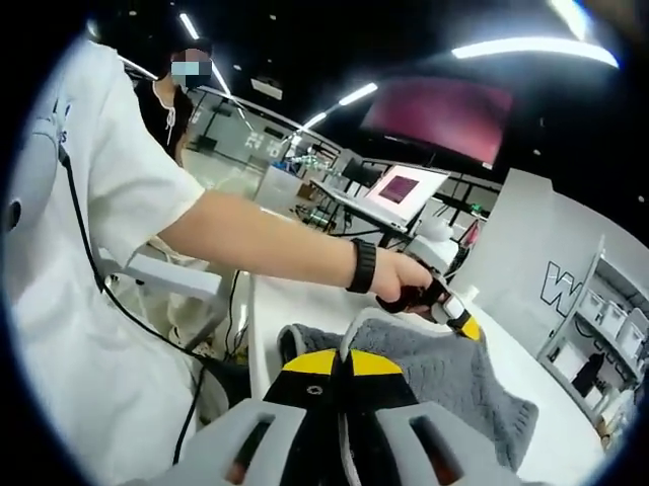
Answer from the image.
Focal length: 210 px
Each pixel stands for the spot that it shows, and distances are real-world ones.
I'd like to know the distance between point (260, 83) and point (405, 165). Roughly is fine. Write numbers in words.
Four hundred eighty-nine centimetres
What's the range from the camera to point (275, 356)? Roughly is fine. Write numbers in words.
Sixteen centimetres
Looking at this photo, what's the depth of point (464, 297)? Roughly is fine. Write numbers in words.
Ninety centimetres
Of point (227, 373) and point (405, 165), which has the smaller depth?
Point (227, 373)
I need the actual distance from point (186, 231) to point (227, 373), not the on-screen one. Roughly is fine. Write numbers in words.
Twenty-one centimetres
